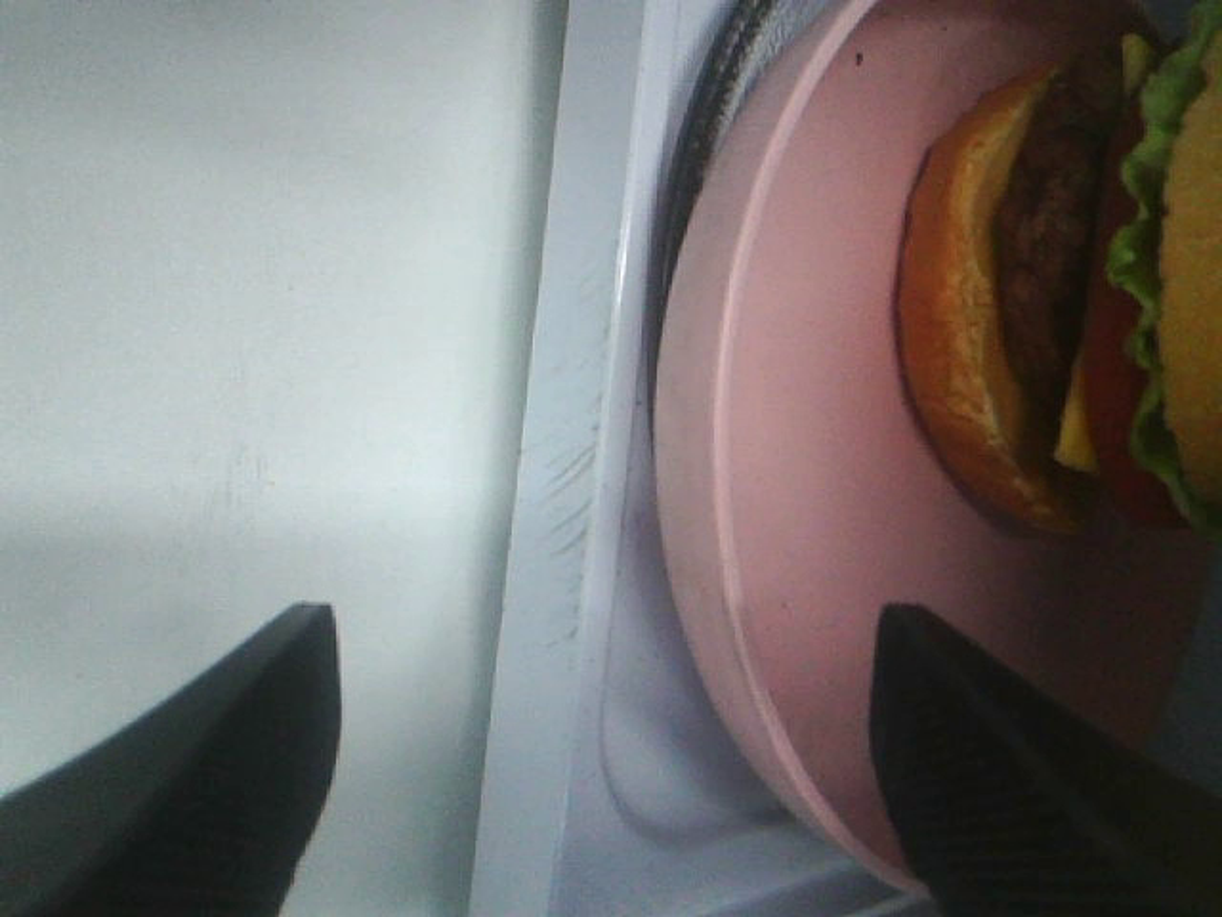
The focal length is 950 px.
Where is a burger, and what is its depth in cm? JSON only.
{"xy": [1058, 287], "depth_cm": 19.1}
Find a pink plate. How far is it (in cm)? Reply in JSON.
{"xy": [812, 511], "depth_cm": 21.3}
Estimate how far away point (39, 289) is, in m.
0.165
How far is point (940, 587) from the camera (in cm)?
24.1
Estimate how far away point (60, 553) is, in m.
0.170
